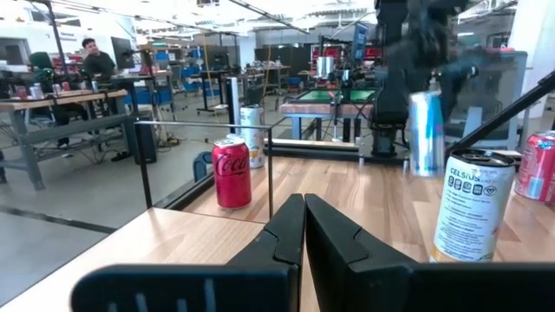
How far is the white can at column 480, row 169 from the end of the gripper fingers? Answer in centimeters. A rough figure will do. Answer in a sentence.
Right now, the white can at column 480, row 169 is 24 centimeters from the gripper tips.
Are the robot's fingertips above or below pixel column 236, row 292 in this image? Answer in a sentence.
In the image, the robot's fingertips are above pixel column 236, row 292.
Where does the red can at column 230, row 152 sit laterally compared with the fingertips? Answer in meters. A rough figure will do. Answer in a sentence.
The sideways correction needed to align the end effector with the red can at column 230, row 152 is 0.10 meters to the left.
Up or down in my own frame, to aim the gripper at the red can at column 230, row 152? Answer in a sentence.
In the gripper's own frame, pointing straight at the red can at column 230, row 152 requires the gripper to move down.
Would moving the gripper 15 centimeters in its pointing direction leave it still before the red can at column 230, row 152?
Yes.
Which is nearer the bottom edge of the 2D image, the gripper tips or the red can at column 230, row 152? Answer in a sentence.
The gripper tips are closer to the bottom edge than the red can at column 230, row 152.
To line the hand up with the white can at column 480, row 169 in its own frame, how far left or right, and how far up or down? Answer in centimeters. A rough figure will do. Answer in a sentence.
To center the white can at column 480, row 169 on the tool axis, the gripper moves 18 centimeters to the right and 4 centimeters down.
